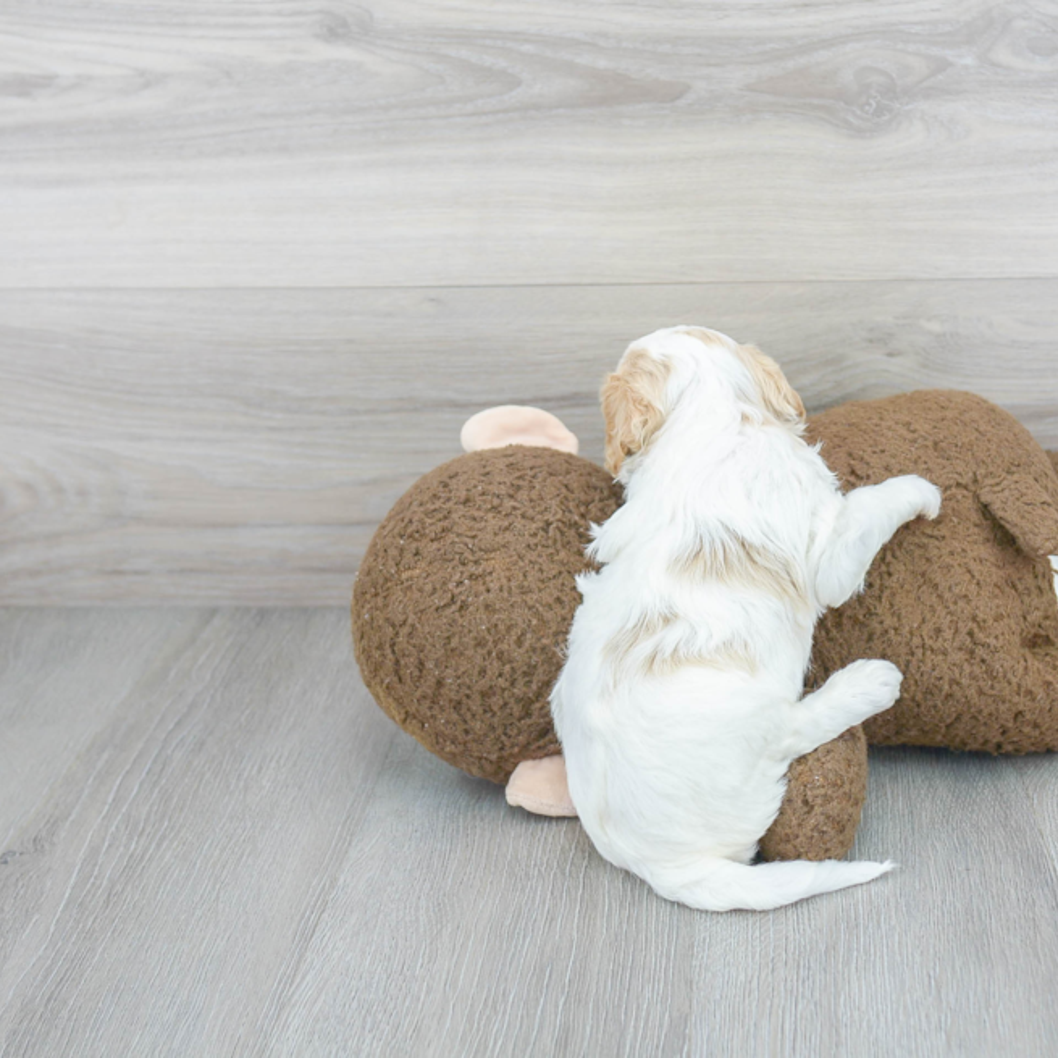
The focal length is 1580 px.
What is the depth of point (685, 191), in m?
0.92
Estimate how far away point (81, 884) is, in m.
0.78
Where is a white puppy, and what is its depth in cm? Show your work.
Position in the image: (713, 622)
Edges: (698, 903), (732, 341)
Apparent span = √((732 − 698)² + (903 − 341)²) = 563 px
True span ≈ 26.2 cm
Distance from the camera = focal length × true span / apparent span = 1580 × 26.2 / 563 = 73.5 cm
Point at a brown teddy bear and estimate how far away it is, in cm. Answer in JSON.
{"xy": [934, 601], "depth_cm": 80.4}
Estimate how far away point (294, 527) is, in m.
1.02
